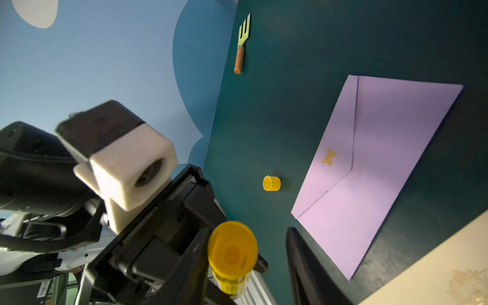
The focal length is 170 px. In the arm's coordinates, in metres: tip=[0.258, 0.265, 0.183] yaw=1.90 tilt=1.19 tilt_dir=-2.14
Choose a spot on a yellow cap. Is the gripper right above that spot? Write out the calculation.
Yellow cap: at (232, 244)
Where the gripper would land: (253, 241)
Gap right in the picture ~ 0.004 m
Gap up in the picture ~ 0.001 m
Picture right, in the arm's axes = (cos(yaw), sin(yaw)) = (cos(1.90), sin(1.90)) = (-0.323, 0.946)
Picture up, in the arm's axes = (-sin(yaw), cos(yaw)) = (-0.946, -0.323)
Move = gap right * picture right + gap up * picture up = 0.004 * (-0.323, 0.946) + 0.001 * (-0.946, -0.323) = (-0.002, 0.003) m
New position = tip + move = (0.258, 0.265) + (-0.002, 0.003) = (0.256, 0.268) m
Distance to move = sqrt((-0.002)**2 + 0.003**2) = 0.004 m
Lined up (within 0.02 m)? 0.004 < 0.02, so yes
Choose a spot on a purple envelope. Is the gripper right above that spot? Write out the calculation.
Purple envelope: at (389, 113)
Where the gripper would land: (253, 241)
Gap right in the picture ~ 0.029 m
Gap up in the picture ~ 0.114 m
Picture right, in the arm's axes = (cos(yaw), sin(yaw)) = (cos(1.90), sin(1.90)) = (-0.323, 0.946)
Picture up, in the arm's axes = (-sin(yaw), cos(yaw)) = (-0.946, -0.323)
Move = gap right * picture right + gap up * picture up = 0.029 * (-0.323, 0.946) + 0.114 * (-0.946, -0.323) = (-0.117, -0.009) m
New position = tip + move = (0.258, 0.265) + (-0.117, -0.009) = (0.141, 0.256) m
Distance to move = sqrt((-0.117)**2 + (-0.009)**2) = 0.117 m
Lined up (within 0.02 m)? 0.117 >= 0.02, so no
